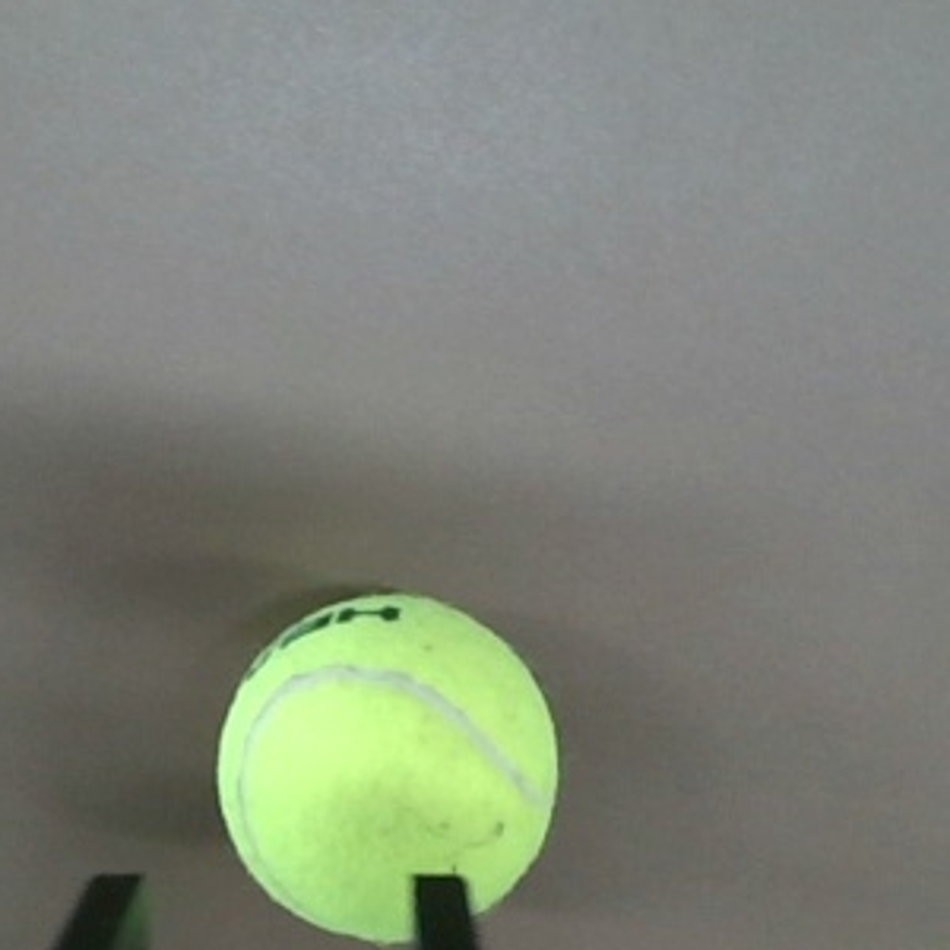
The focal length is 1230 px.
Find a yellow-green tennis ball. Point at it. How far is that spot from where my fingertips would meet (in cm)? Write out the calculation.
Where the fingertips would meet: at (274, 943), depth ≈ 16.4 cm
Yellow-green tennis ball: at (387, 758), depth ≈ 22.0 cm
Ahead = object depth − fingertip depth = 22.0 − 16.4 = 5.6 cm
Right of the fingertips ≈ 1.7 cm
Down from the fingertips ≈ -1.2 cm
Straight-line distance = √(ahead² + right² + down²) = √(5.6² + 1.7² + (-1.2)²) = 6.0 cm
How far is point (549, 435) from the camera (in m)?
0.260
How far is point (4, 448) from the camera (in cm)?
25.5
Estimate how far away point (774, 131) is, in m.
0.250
